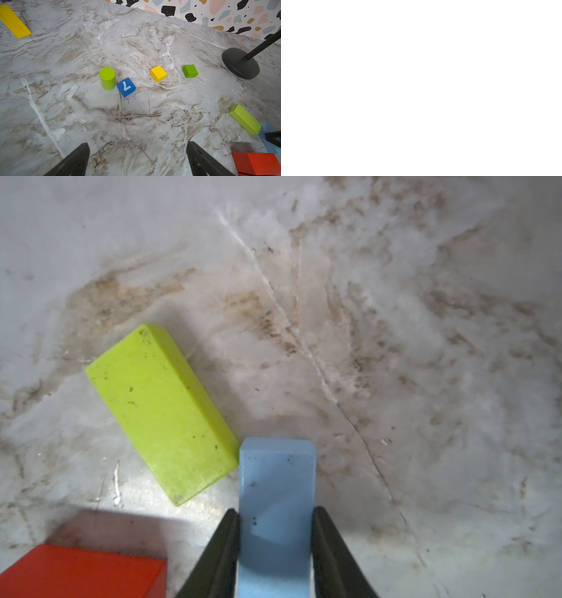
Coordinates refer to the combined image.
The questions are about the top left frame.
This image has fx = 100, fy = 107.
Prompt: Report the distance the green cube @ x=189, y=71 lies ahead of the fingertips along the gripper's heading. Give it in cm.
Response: 19.1 centimeters

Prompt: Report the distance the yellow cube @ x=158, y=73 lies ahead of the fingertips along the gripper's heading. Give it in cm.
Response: 17.0 centimeters

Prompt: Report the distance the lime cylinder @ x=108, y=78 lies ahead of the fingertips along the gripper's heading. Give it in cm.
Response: 11.5 centimeters

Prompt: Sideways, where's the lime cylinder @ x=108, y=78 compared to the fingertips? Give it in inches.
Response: 2.2 inches left

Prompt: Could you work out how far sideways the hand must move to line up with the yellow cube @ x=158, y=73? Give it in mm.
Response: 50 millimeters right

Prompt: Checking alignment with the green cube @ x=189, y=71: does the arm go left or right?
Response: right

